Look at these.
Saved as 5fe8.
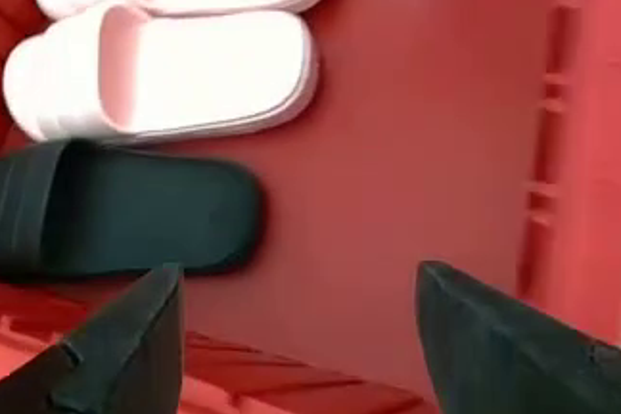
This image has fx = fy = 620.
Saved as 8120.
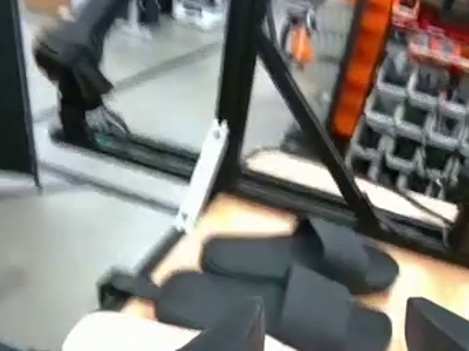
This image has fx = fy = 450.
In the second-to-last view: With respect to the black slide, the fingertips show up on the right side of the frame.
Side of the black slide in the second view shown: right.
